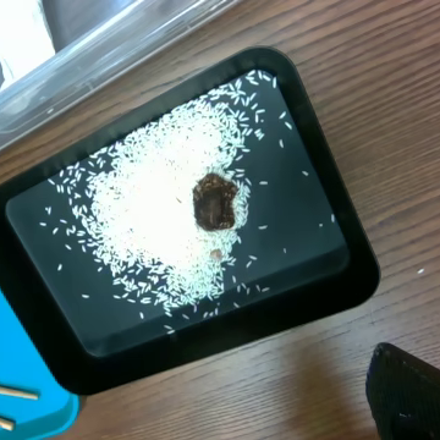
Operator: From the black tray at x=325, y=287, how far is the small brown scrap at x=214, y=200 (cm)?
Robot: 11.1 centimetres
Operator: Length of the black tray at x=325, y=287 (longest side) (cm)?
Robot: 28.4 centimetres
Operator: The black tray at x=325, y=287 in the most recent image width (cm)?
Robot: 20.3 centimetres
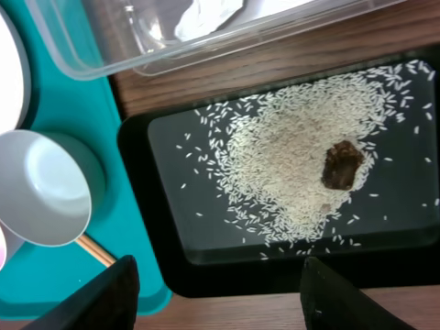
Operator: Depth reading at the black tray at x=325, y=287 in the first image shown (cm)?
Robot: 31.1 centimetres
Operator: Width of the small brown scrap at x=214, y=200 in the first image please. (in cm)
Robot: 3.0 centimetres
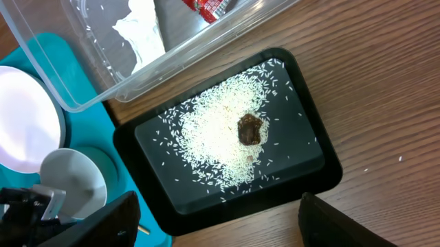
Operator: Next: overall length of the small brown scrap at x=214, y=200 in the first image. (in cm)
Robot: 4.6 centimetres
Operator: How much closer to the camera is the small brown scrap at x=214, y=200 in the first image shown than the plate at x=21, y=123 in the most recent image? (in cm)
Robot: 9.1 centimetres
